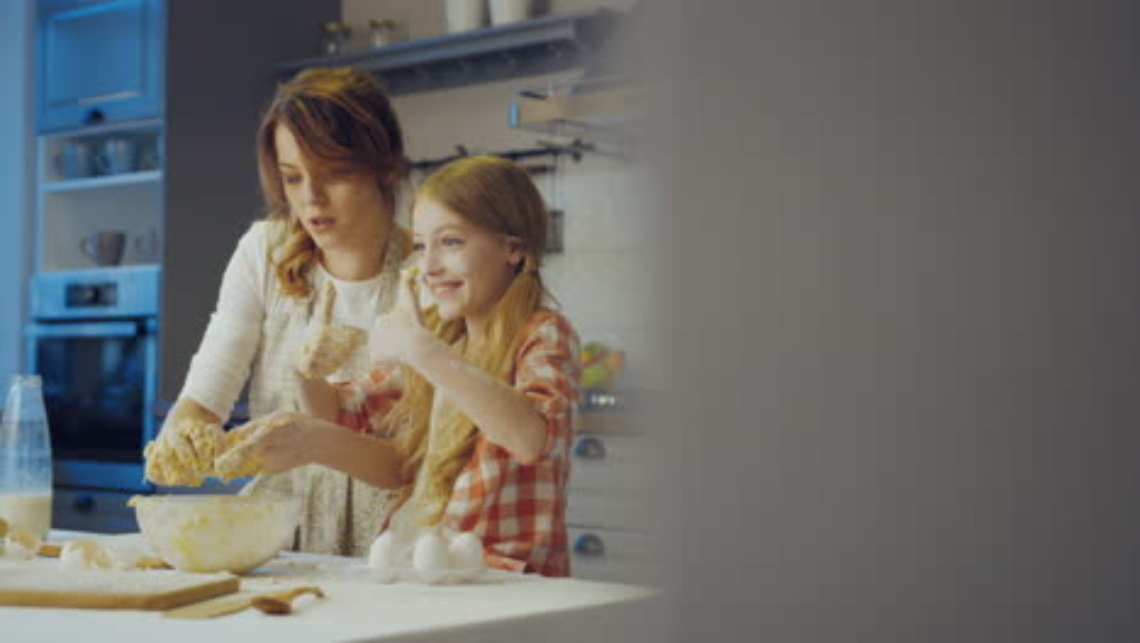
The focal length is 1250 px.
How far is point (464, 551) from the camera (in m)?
1.211
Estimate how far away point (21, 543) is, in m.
1.389
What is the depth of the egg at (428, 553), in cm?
118.5
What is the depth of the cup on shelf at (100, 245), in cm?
385.5
